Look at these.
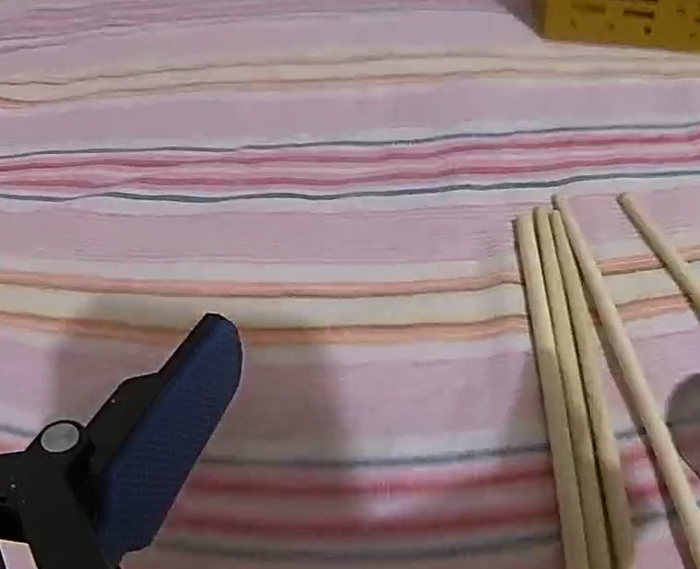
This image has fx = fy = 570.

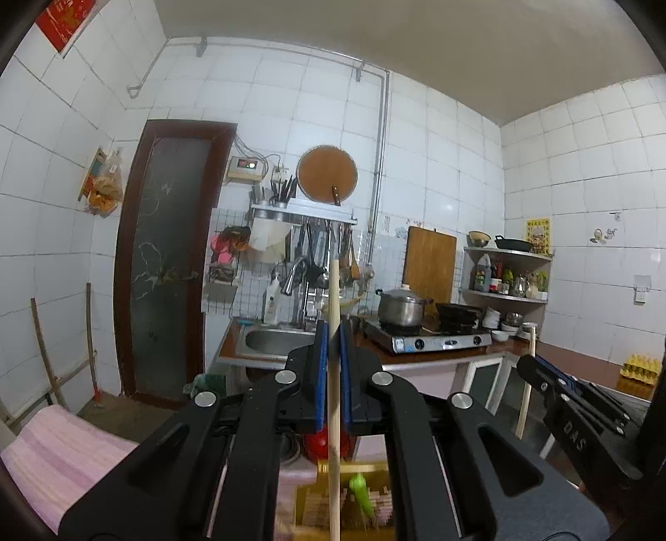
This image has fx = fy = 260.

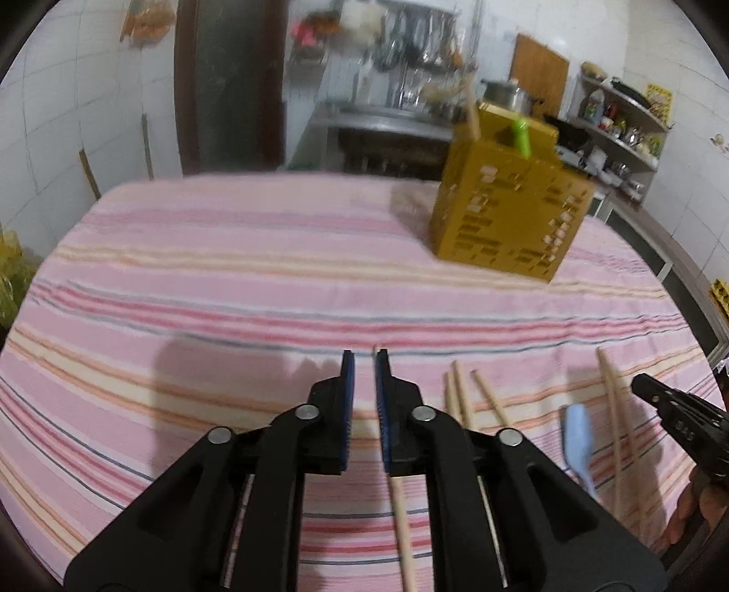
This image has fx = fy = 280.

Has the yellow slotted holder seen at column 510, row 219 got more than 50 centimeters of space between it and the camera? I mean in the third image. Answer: no
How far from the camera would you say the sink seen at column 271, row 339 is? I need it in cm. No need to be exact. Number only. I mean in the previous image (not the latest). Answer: 112
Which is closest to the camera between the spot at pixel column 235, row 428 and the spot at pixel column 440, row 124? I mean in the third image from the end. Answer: spot at pixel column 235, row 428
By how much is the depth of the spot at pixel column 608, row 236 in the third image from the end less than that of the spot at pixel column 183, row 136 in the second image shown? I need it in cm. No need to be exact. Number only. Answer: 105
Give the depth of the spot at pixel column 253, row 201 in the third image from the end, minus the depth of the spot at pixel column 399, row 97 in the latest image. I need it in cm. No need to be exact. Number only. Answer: -93
